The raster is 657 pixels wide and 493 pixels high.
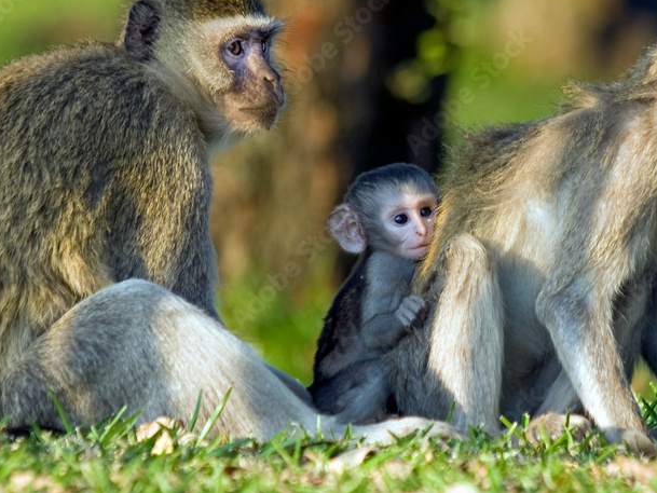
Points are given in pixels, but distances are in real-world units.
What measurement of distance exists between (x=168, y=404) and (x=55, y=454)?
0.87 meters

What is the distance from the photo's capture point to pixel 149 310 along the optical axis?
1010 centimetres

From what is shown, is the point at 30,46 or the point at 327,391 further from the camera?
the point at 30,46

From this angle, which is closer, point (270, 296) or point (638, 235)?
point (638, 235)

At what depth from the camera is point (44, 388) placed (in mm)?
10224

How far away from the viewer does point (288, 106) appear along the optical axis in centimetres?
1237

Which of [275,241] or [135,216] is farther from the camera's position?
[275,241]

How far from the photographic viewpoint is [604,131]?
433 inches

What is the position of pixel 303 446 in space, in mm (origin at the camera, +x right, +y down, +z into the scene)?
(-97, 779, 10095)

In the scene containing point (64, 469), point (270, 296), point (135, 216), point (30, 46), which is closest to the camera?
point (64, 469)

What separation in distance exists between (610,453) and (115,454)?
1920 millimetres

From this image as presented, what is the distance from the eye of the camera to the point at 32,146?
10741 mm

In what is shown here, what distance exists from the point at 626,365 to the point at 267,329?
7715 millimetres

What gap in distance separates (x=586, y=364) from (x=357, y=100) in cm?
858

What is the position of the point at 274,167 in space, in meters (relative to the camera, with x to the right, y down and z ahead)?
(-0.40, -0.58, 19.21)

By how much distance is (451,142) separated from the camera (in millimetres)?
12703

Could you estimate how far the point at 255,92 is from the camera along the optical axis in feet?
38.2

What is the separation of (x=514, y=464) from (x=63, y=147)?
95.2 inches

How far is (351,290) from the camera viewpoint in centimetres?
1215

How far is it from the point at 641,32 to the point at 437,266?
2809 centimetres

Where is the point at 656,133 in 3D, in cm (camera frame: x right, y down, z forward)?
(138, -48, 1085)

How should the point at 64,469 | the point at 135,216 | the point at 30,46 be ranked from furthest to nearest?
the point at 30,46 > the point at 135,216 > the point at 64,469

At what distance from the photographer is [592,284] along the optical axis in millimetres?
10654
